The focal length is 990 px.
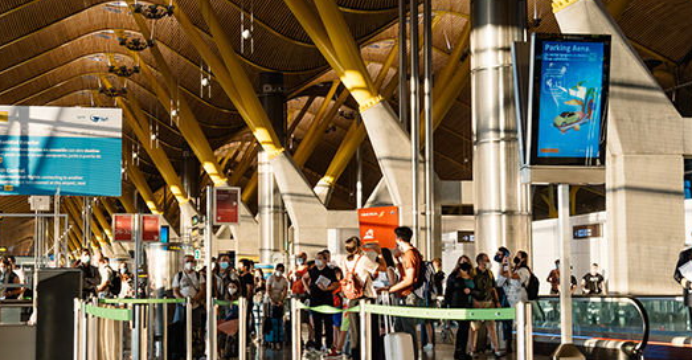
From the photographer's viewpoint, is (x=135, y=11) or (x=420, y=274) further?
(x=135, y=11)

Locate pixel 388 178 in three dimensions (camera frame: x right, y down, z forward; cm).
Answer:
(110, -5, 2581)

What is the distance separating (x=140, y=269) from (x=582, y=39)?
1084 inches

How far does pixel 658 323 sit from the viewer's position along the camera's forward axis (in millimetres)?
15255

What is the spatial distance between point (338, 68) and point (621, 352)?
1509 cm

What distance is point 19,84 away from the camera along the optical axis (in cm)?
4534

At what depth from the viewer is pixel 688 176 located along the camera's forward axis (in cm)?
4016

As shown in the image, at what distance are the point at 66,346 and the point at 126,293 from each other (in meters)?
15.7

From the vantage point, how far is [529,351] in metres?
4.71

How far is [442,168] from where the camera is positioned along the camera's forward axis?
59074mm

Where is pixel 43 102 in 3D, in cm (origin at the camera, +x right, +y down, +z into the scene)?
(-1732, -442, 5636)

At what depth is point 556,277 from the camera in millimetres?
25735

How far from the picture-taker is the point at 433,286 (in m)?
19.2

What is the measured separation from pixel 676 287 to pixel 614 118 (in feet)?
9.66

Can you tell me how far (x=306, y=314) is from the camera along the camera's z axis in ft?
71.6

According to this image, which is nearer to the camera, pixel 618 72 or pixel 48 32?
pixel 618 72

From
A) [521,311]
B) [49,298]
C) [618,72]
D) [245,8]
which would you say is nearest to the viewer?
[521,311]

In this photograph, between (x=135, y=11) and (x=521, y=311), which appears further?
(x=135, y=11)

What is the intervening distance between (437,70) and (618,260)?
32.2m

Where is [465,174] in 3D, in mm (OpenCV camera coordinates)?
(7035, -350, 58720)

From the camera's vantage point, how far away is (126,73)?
1774 inches

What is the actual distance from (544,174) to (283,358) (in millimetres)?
6402

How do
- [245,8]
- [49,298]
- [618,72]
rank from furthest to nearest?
[245,8], [618,72], [49,298]
